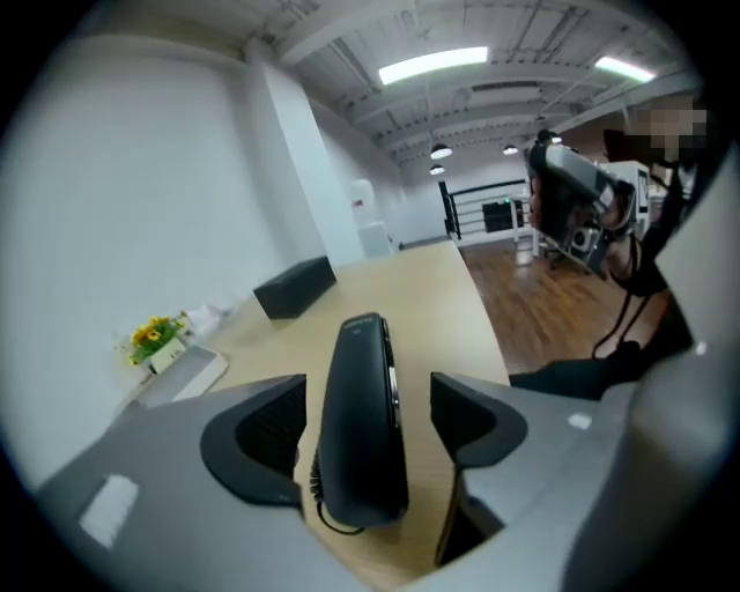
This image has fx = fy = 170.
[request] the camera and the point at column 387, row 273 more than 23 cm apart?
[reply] Yes.
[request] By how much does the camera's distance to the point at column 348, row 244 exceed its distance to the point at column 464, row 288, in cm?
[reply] 101.3
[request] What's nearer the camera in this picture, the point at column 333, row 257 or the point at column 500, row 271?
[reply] point at column 333, row 257
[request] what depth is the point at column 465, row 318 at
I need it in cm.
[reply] 21.6
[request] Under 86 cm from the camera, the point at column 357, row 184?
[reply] No.
